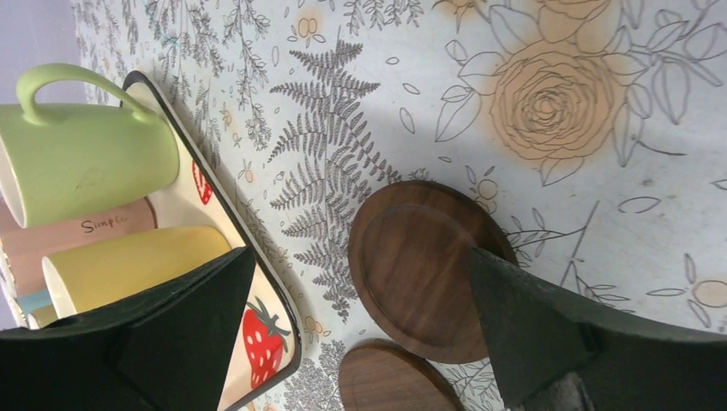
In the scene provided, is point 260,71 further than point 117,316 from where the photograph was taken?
Yes

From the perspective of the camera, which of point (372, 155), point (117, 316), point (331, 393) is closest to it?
point (117, 316)

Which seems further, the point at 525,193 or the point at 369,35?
the point at 369,35

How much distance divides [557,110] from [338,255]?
135 mm

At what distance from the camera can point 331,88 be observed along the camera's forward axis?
185 mm

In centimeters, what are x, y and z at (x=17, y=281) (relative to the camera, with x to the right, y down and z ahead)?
(-26.5, 5.5, 27.8)

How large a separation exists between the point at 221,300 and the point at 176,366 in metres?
0.03

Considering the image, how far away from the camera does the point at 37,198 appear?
8.81 inches

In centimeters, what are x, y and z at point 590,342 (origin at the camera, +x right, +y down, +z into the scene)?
(4.3, 2.5, 6.9)

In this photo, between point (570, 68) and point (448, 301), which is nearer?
point (570, 68)

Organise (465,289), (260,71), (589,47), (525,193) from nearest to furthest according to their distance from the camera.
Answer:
(589,47)
(525,193)
(465,289)
(260,71)

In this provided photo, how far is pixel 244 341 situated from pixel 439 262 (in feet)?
0.72

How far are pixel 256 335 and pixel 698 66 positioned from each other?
299 millimetres

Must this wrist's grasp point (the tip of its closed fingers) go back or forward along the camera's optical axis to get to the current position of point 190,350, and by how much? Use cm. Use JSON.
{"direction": "back", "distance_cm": 5.2}

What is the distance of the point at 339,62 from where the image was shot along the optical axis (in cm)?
17.8

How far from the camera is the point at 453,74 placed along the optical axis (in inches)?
5.69

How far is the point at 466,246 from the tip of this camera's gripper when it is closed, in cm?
4.5

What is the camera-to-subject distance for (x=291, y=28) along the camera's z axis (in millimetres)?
191

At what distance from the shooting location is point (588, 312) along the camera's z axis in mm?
82

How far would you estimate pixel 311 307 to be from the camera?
0.801ft

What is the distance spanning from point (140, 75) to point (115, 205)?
10.0 centimetres

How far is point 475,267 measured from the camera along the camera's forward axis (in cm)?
14.1

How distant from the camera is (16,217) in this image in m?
0.25

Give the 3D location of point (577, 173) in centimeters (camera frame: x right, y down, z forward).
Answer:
(7.3, -1.2, 12.6)

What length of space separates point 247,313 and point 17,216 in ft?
0.56

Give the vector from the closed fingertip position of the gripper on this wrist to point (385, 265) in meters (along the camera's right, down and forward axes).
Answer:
(0.012, 0.009, 0.034)

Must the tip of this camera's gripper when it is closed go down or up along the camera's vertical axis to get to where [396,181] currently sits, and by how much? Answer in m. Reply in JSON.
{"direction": "up", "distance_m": 0.032}
